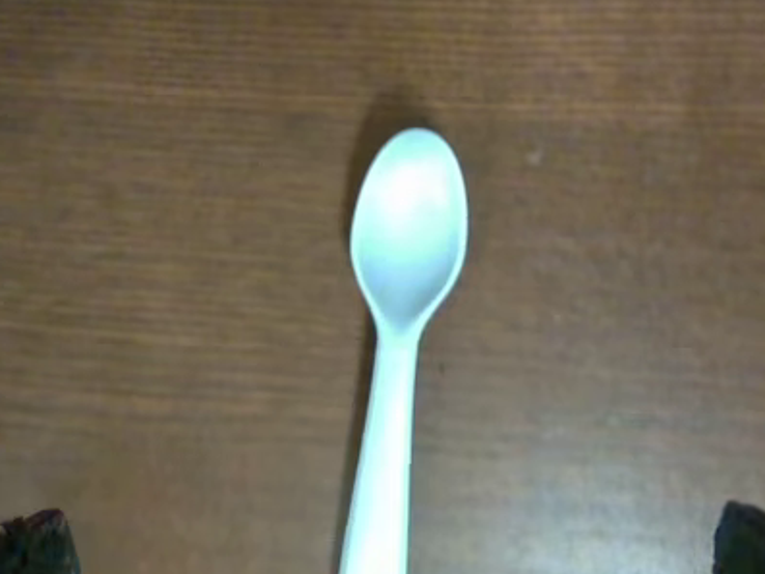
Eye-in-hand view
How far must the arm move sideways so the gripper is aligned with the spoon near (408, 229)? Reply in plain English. About 0.8 cm to the right, I think.
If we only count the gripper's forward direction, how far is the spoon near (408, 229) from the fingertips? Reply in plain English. 10.4 cm or so.
